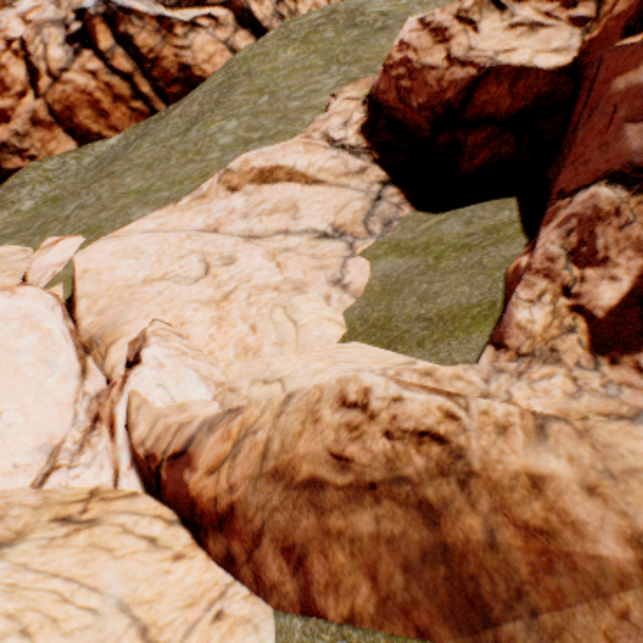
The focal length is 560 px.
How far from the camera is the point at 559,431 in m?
5.44

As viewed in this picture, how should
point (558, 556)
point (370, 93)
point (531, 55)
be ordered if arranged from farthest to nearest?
point (370, 93) → point (531, 55) → point (558, 556)

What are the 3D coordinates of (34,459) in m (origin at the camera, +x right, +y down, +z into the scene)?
(-4.52, 2.10, 8.83)

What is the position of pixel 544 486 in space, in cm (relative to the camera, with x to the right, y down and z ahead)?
(176, 127, 499)

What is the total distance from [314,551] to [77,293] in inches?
345

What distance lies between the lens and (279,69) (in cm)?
2900

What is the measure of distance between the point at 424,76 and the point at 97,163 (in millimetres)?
25795

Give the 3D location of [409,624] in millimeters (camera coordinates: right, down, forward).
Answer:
(723, 2586, 5504)

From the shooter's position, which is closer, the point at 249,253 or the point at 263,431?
the point at 263,431

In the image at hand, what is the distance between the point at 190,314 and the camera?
1128cm

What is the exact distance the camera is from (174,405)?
351 inches

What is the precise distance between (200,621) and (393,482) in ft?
8.48

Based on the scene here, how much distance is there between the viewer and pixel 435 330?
949 centimetres

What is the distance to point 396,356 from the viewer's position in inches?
365

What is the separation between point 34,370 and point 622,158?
31.7 ft

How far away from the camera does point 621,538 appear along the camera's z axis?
4517 mm

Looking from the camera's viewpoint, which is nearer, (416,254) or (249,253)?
(416,254)

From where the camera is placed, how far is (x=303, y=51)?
30488 mm

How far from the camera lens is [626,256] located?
7.33m

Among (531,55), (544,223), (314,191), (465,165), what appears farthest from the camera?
(314,191)

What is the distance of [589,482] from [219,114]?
25110 millimetres

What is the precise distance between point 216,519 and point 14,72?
4236 cm

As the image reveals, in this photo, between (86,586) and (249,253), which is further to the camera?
(249,253)
